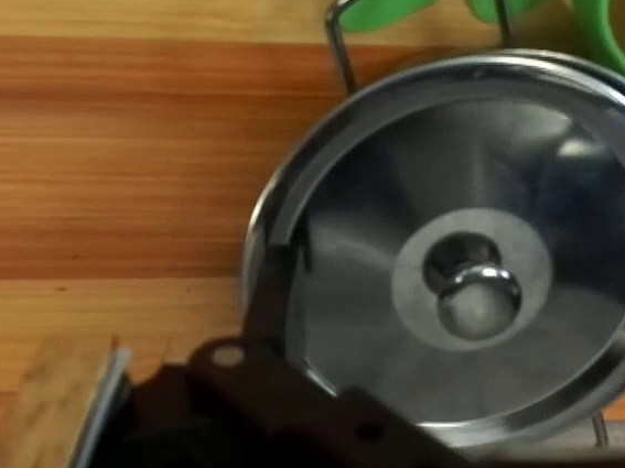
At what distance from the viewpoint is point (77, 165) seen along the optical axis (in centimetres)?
19.7

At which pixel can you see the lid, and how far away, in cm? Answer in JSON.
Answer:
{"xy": [390, 171], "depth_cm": 16.9}

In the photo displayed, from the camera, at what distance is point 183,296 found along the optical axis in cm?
21.4

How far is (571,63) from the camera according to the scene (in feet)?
0.51

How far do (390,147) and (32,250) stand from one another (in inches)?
3.77

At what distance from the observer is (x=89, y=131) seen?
19.3cm

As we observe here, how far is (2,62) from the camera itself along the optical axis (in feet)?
0.61

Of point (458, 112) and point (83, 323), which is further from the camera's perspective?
point (83, 323)

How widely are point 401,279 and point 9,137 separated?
3.78 inches

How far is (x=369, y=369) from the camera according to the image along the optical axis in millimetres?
188

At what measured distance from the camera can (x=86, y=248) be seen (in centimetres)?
20.7

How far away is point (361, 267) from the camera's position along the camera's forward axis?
17.7 centimetres

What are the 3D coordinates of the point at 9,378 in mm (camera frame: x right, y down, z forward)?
(-78, 37, 222)

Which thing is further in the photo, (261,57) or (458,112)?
(261,57)

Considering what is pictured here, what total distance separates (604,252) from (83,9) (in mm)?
127

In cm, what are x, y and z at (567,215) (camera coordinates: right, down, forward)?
(5.6, -0.4, 17.4)

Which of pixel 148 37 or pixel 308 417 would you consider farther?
pixel 148 37

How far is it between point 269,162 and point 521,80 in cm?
6.7
